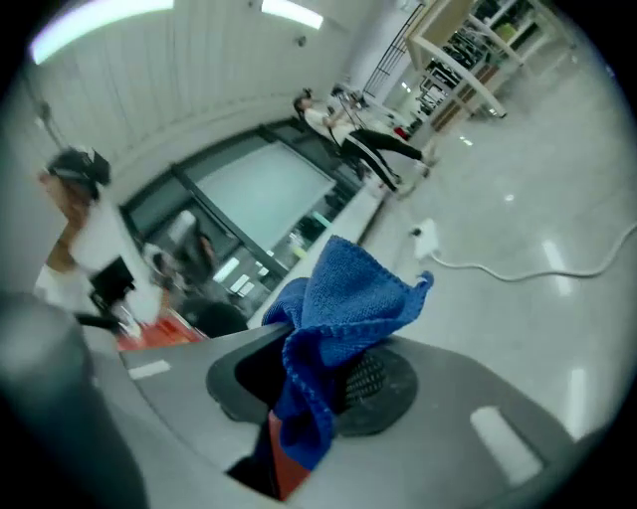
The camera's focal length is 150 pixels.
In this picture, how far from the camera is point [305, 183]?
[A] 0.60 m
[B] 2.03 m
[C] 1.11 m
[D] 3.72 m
[B]

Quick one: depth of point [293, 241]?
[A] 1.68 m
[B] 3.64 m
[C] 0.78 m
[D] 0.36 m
[A]

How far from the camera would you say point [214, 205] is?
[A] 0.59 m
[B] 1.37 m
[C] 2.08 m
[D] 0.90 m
[B]

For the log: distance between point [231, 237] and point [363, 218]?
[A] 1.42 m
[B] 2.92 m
[A]

